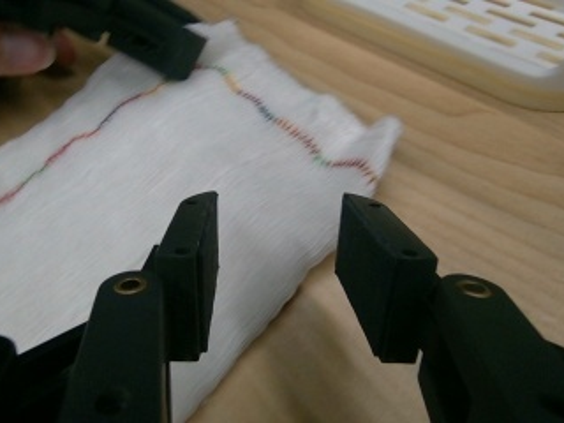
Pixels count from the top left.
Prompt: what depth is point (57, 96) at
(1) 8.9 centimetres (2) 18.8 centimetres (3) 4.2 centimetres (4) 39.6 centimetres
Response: (2)

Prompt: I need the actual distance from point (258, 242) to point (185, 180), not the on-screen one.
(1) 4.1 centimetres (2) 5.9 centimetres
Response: (1)

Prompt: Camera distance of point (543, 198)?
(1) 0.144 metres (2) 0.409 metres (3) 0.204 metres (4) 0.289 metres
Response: (1)

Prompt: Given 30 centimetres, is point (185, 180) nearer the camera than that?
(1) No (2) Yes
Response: (2)

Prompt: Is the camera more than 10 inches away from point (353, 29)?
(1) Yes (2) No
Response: (2)

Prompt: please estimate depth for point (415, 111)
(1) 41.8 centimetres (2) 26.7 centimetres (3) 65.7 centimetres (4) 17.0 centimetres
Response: (4)

